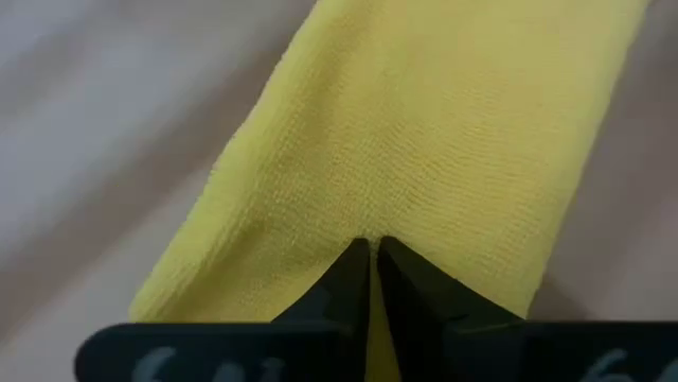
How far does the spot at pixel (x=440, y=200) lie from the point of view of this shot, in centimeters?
approximately 10.6 cm
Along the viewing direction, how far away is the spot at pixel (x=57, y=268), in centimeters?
approximately 11.5 cm
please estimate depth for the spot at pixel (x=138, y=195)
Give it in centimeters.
approximately 11.8 cm
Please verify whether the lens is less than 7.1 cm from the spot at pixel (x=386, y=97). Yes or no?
no
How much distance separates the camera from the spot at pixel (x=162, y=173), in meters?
approximately 0.119 m
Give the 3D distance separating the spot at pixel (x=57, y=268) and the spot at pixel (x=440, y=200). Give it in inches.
approximately 5.1 in
